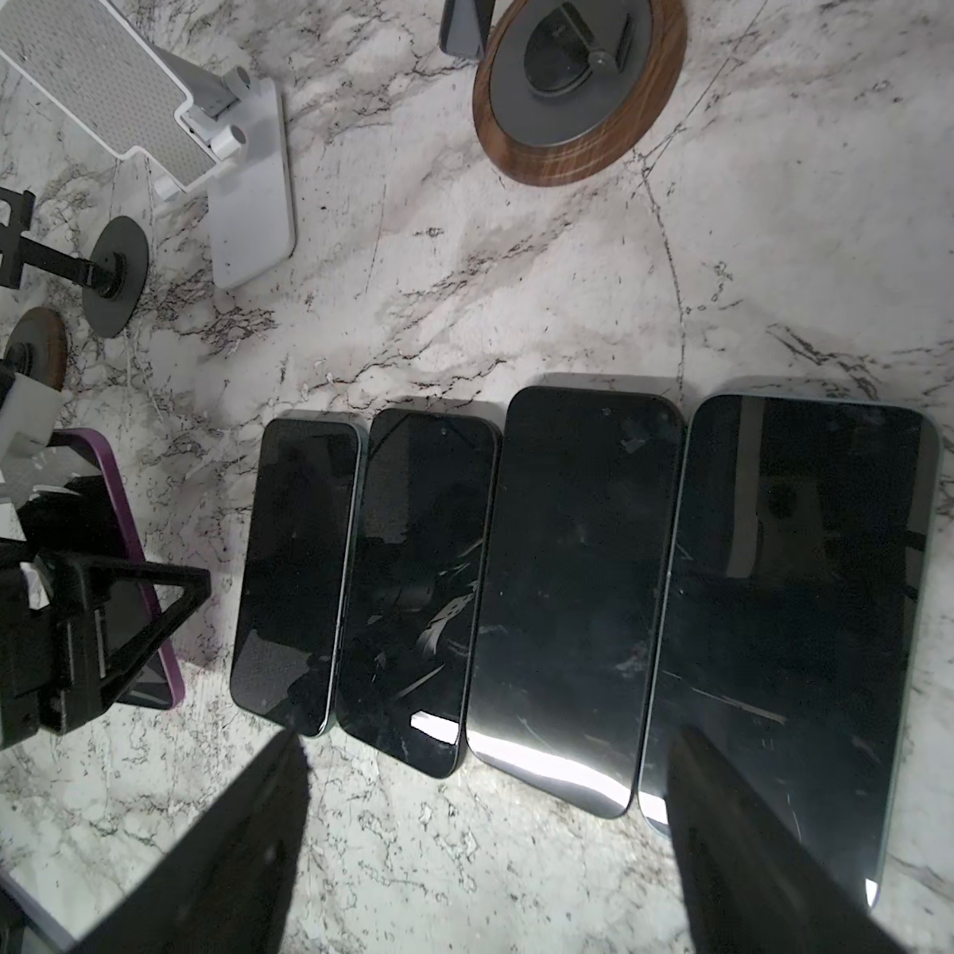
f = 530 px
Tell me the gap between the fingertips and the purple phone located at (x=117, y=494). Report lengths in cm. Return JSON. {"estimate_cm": 23.7}
